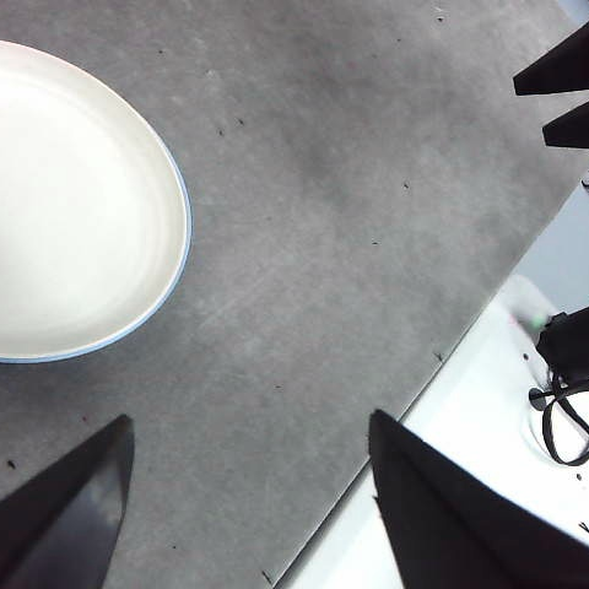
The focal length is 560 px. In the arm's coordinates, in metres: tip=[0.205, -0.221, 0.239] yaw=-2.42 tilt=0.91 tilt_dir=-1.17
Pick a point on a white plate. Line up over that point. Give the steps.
White plate: pixel (21, 205)
Where the gripper would land: (102, 526)
Gap right in the image ≈ -0.073 m
Gap up in the image ≈ 0.168 m
Image right, in the arm's axes = (cos(yaw), sin(yaw)) = (cos(-2.42), sin(-2.42)) = (-0.751, -0.661)
Image up, in the arm's axes = (-sin(yaw), cos(yaw)) = (0.661, -0.751)
Move = gap right × image right + gap up × image up = -0.073 × (-0.751, -0.661) + 0.168 × (0.661, -0.751) = (0.166, -0.078) m
New position = tip + move = (0.205, -0.221) + (0.166, -0.078) = (0.371, -0.299) m
Distance to move = √(0.166² + (-0.078)²) = 0.183 m
Lined up before the move (within 0.02 m)? 0.183 ≥ 0.02, so no
